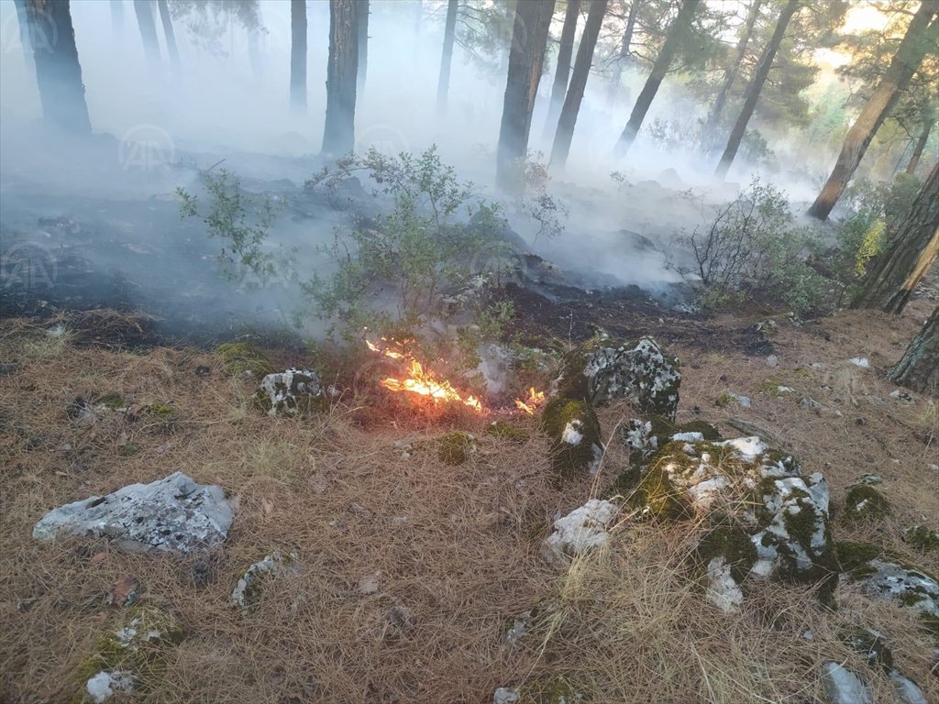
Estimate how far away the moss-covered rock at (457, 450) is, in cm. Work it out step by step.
Edge pixels: (437, 448), (477, 448)
Physical size ≈ 26.9 cm
Size in the image = 477 - 437 = 40 px
Focal length ≈ 490 px
Distance from the camera = focal length · physical size / size in the image = 490 · 26.9 / 40 = 329.5 cm
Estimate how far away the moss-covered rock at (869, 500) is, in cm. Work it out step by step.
Edge pixels: (844, 505), (890, 505)
Physical size ≈ 28.8 cm
Size in the image = 890 - 844 = 46 px
Distance from the camera = focal length · physical size / size in the image = 490 · 28.8 / 46 = 306.8 cm
